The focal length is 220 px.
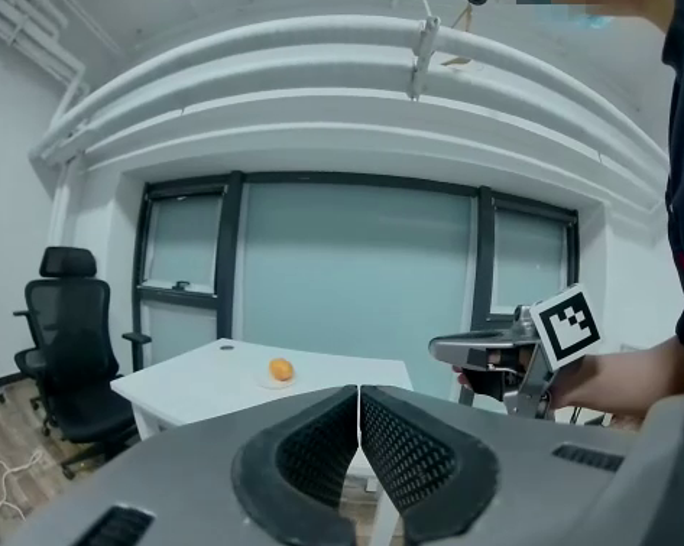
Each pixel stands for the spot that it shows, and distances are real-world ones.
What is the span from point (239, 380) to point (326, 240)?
99.6cm

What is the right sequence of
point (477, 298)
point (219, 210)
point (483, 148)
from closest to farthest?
point (483, 148), point (477, 298), point (219, 210)

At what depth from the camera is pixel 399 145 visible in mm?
1058

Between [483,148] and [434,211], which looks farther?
[434,211]

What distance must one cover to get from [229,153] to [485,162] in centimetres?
148.2

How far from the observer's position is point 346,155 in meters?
1.144

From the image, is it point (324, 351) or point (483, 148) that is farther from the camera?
point (324, 351)

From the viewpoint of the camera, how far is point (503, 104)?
746mm

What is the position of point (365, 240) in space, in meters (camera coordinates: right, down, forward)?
(0.150, -0.214, 1.414)

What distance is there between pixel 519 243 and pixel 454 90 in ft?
3.786

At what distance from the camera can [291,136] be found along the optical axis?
111.0 cm

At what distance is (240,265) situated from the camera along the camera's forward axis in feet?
4.854

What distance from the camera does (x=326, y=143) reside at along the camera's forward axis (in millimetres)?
1089

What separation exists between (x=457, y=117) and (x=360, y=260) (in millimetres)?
1032

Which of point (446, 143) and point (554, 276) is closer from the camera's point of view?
point (446, 143)

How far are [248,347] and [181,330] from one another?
99.8cm

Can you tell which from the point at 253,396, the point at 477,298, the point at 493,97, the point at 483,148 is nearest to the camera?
the point at 253,396

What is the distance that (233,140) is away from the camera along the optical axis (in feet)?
3.744

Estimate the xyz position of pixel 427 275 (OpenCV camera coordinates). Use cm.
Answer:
(56.3, 1.3, 137.8)

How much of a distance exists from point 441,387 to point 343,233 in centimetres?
129.8

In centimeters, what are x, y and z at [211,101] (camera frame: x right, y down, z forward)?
(-77.8, -100.7, 100.8)

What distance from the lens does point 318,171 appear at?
4.523 ft

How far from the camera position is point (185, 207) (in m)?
1.531
